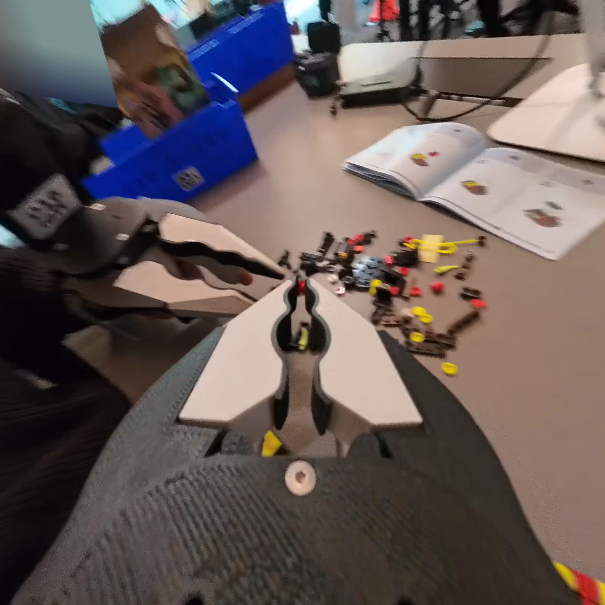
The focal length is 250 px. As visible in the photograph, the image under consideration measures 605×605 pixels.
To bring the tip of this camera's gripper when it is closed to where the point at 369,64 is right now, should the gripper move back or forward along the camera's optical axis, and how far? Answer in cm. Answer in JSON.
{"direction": "forward", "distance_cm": 39.2}

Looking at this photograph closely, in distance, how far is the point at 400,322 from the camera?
20.7 centimetres

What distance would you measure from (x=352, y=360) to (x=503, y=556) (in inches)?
1.93

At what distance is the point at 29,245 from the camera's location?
0.177m

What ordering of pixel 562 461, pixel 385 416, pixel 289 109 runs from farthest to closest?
pixel 289 109 → pixel 562 461 → pixel 385 416

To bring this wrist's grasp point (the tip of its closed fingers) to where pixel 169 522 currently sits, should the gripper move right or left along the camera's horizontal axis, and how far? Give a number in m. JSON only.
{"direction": "left", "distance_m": 0.023}

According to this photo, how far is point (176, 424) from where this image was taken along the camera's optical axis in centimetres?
6.3

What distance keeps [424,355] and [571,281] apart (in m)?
0.117

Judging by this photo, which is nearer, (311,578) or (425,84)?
(311,578)

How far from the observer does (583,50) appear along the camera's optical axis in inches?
12.82

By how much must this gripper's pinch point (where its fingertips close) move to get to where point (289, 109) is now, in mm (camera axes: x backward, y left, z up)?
(-407, 29, 412)

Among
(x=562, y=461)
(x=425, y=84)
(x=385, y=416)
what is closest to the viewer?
(x=385, y=416)

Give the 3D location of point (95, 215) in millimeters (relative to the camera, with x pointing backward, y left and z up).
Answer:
(-187, 153, 65)

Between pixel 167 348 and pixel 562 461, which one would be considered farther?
pixel 167 348

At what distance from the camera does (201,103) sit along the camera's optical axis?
473mm

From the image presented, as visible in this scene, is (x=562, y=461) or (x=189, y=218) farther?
(x=189, y=218)

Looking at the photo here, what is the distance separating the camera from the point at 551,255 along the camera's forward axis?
199mm

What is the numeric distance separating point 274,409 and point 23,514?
0.226m

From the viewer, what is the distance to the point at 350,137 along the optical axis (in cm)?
40.4

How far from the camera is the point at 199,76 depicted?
578 millimetres

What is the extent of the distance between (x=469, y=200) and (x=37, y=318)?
0.460 metres

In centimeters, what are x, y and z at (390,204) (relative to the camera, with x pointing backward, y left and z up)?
(-29.1, -10.1, 11.3)

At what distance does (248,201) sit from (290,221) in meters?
0.110

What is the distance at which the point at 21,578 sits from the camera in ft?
0.495

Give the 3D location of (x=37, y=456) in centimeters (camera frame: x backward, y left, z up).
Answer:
(-19.0, 19.9, -11.5)

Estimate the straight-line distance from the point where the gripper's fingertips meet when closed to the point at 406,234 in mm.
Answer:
161

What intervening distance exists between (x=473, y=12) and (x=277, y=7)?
277.5 centimetres
